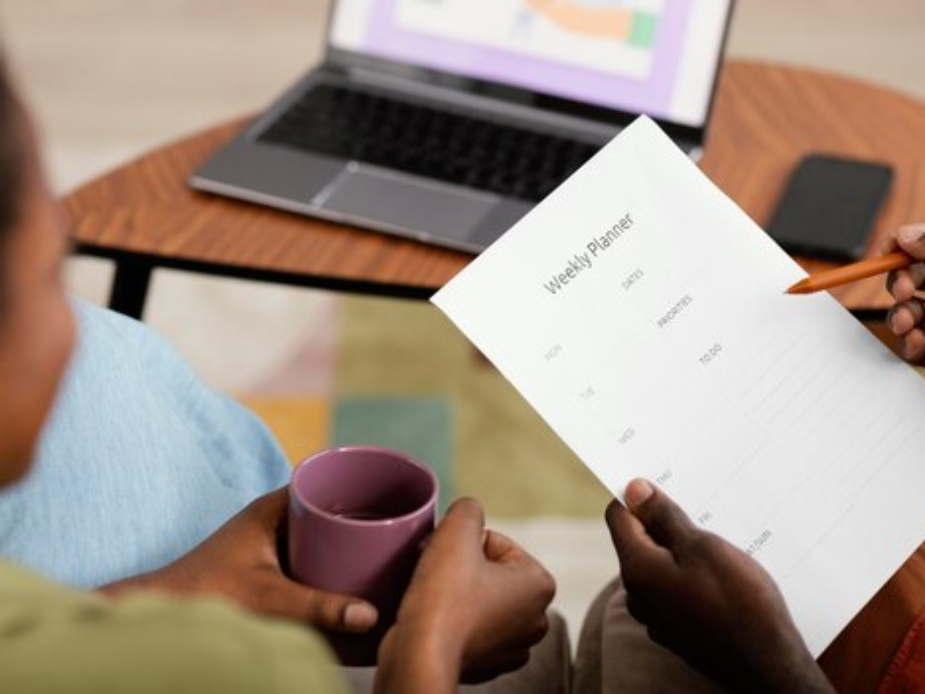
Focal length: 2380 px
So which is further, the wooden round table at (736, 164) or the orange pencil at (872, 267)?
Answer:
The wooden round table.
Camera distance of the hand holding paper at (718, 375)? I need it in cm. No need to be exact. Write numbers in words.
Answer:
One hundred forty-two centimetres.
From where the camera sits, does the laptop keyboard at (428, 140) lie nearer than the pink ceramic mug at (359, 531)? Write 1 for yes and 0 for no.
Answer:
0
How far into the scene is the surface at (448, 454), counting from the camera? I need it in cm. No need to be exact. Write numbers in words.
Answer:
Two hundred twenty-five centimetres.
